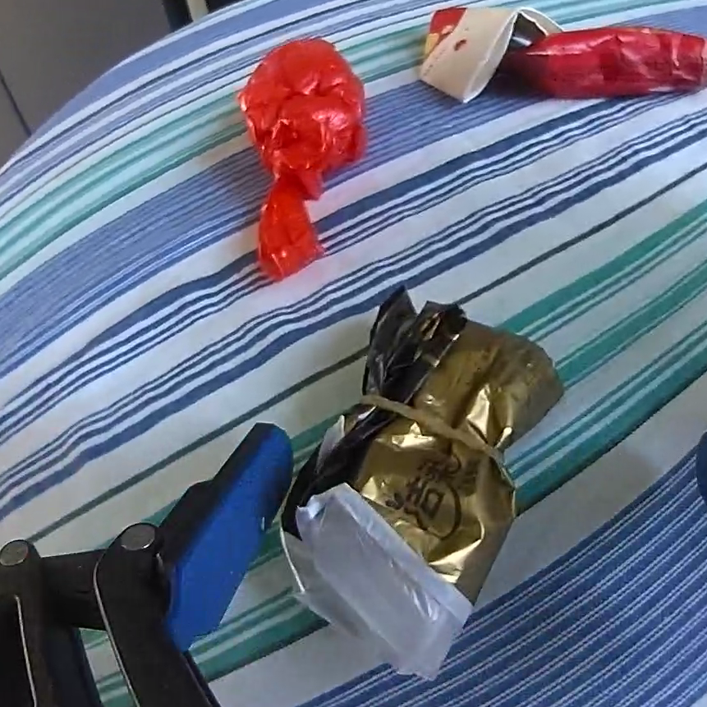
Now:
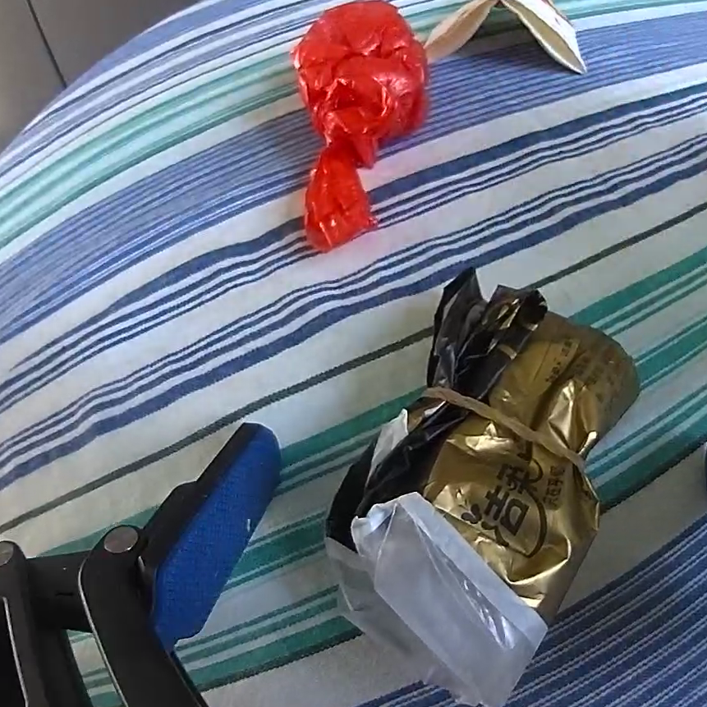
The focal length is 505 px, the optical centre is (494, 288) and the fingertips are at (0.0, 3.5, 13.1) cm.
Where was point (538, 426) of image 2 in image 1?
[458, 424]
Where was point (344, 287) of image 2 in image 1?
[298, 312]
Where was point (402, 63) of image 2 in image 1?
[340, 99]
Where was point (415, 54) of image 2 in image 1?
[352, 90]
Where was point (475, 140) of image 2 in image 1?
[413, 165]
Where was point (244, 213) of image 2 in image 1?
[204, 249]
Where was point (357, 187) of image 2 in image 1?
[305, 218]
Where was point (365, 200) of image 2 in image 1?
[313, 230]
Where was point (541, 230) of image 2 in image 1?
[475, 245]
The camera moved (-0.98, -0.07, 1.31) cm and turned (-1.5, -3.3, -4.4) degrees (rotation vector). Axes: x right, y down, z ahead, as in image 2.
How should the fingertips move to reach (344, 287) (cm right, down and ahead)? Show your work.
Match in image 1: (298, 312)
Lens distortion: too large to triangulate
Estimated depth ≈ 13.8 cm
Right of the camera = (x - centre x) × depth / focal length = (344 - 494) × 13.8 / 505 = -4.1 cm
Down from the camera = (y - centre y) × depth / focal length = (287 - 288) × 13.8 / 505 = 0.0 cm
Offset = (right, down, depth) - fingertips = (-4.1, 0.0, 13.8) - (0.0, 3.5, 13.1) = (-4.1, -3.5, 0.7) cm
Between the fingers? no
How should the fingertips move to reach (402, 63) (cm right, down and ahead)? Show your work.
Match in image 1: (340, 99)
Lens distortion: too large to triangulate
Estimated depth ≈ 16.9 cm
Right of the camera ≈ -3.3 cm
Down from the camera ≈ -8.2 cm
Offset = (right, down, depth) - fingertips = (-3.3, -8.2, 16.9) - (0.0, 3.5, 13.1) = (-3.3, -11.7, 3.8) cm
Between the fingers? no
